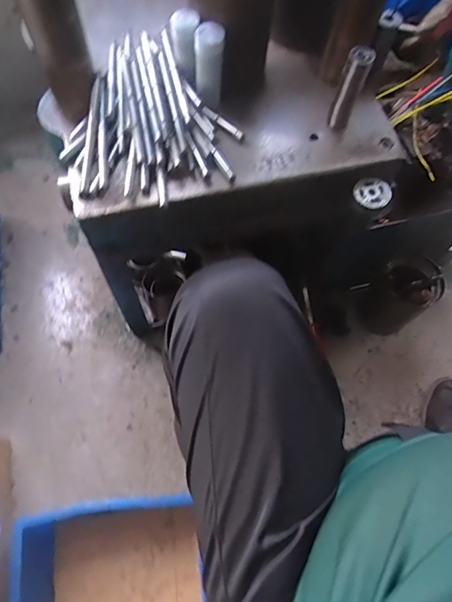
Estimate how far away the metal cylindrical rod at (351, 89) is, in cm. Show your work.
Endpoints: (366, 46), (330, 129)
True size ≈ 12.2 cm
Apparent size = √((366 - 330)² + (129 - 46)²) = 90 px
Focal length ≈ 410 px
Depth = focal length × true size / apparent size = 410 × 12.2 / 90 = 55.6 cm
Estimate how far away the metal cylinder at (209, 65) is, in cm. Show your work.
Endpoints: (210, 21), (210, 108)
True size ≈ 11.8 cm
Apparent size = 108 - 21 = 87 px
Depth = focal length × true size / apparent size = 410 × 11.8 / 87 = 55.6 cm
